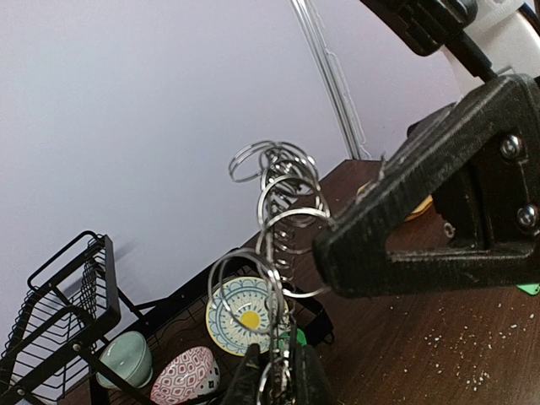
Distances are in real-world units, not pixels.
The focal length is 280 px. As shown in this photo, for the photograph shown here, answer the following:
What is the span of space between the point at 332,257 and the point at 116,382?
0.286 metres

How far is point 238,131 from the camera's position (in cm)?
67.8

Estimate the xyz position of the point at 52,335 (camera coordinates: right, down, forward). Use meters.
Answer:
(-0.487, 0.268, 0.439)

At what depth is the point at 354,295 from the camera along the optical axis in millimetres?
65

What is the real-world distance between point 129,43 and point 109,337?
624 mm

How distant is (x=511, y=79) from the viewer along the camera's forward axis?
5.5 centimetres

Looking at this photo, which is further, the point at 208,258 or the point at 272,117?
the point at 272,117

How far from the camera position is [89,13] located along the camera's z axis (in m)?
0.409

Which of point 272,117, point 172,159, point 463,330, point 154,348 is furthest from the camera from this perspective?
point 272,117

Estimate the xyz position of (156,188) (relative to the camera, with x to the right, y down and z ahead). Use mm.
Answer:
(-265, -49, 579)

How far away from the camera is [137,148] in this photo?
0.541 m

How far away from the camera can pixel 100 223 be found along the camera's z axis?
512 mm

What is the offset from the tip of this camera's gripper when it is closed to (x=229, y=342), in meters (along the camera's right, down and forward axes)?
(-0.073, 0.144, 0.295)

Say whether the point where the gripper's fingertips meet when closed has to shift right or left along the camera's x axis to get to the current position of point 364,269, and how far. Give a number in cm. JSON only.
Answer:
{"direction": "right", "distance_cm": 2.0}

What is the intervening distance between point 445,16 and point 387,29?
705 millimetres

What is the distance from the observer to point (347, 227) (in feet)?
0.210

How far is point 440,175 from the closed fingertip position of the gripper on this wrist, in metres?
0.079

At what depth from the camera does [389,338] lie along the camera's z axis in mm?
348

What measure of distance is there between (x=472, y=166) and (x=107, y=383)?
0.517 m

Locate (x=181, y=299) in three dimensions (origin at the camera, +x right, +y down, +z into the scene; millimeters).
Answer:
(-195, 179, 531)

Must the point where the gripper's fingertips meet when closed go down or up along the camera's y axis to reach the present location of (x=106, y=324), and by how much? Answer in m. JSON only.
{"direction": "down", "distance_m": 0.051}

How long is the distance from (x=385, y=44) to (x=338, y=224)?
2.517ft

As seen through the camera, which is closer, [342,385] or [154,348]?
[342,385]

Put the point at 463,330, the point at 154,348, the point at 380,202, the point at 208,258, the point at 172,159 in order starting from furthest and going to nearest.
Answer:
1. the point at 208,258
2. the point at 172,159
3. the point at 154,348
4. the point at 463,330
5. the point at 380,202

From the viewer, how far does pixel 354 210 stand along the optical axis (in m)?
0.067

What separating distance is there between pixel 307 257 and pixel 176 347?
314 mm

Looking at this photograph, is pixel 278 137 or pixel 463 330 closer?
pixel 463 330
